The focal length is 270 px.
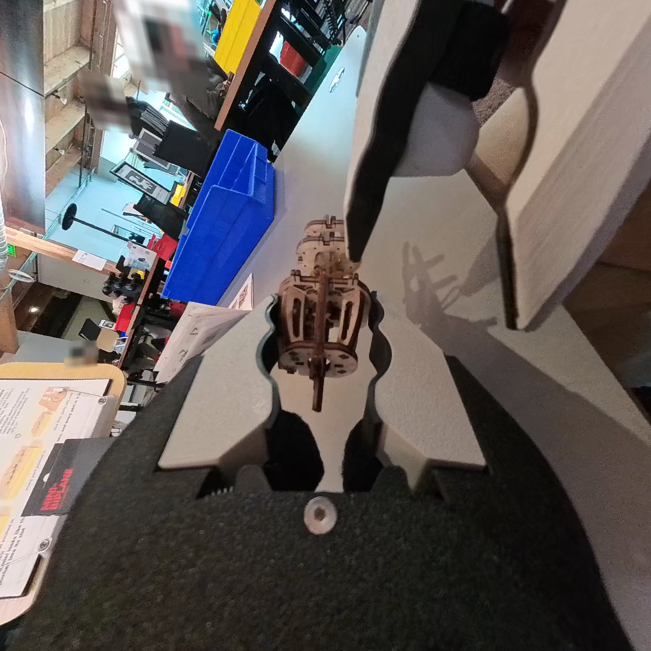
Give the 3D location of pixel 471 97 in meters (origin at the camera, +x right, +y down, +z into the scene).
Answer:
(0.059, -0.093, 0.111)

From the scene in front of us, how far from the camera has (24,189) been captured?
4.090 meters

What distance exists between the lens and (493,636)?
0.038m

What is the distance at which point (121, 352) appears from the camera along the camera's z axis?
13.101 ft

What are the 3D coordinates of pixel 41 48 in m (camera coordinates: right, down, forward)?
(-3.104, -3.026, 2.986)

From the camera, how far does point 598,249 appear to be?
0.054 metres

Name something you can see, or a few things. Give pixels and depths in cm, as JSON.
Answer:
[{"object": "blue bin", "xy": [225, 225], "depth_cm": 44.4}, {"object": "wooden model", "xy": [318, 317], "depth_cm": 11.2}]

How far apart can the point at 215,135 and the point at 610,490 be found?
2.071 meters

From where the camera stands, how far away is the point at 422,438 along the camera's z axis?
0.067 meters

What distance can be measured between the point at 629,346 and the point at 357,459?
0.134 metres

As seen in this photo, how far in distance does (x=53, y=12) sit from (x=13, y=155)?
9.245 feet

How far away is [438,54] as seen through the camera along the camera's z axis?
0.094m

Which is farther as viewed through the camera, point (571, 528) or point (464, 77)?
point (464, 77)

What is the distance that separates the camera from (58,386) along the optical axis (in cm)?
47.5

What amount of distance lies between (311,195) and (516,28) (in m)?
0.275

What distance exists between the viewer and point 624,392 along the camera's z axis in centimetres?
8.9

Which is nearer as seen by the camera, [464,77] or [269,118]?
[464,77]

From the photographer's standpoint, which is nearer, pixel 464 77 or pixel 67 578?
pixel 67 578
